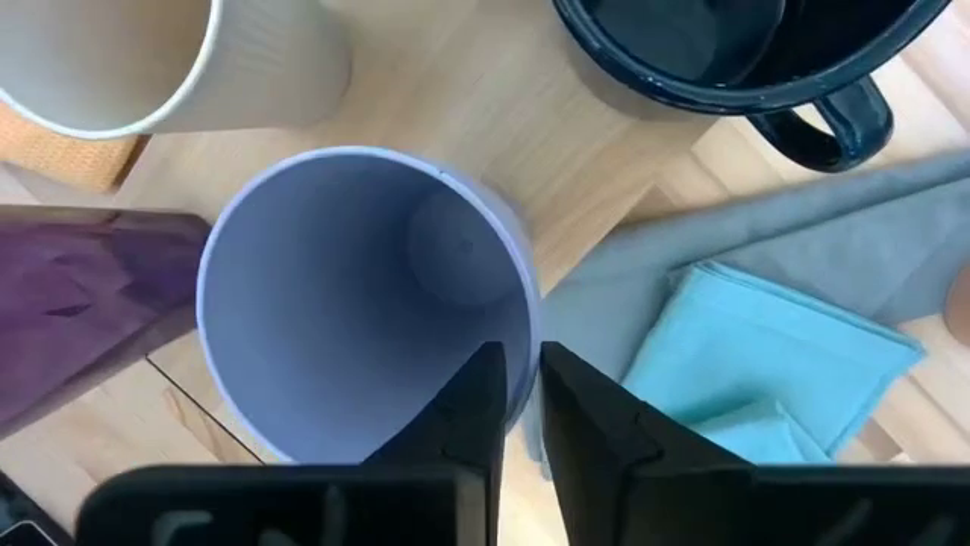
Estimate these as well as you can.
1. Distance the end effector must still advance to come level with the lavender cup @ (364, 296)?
Around 0.058 m.
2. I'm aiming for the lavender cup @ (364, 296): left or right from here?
Left.
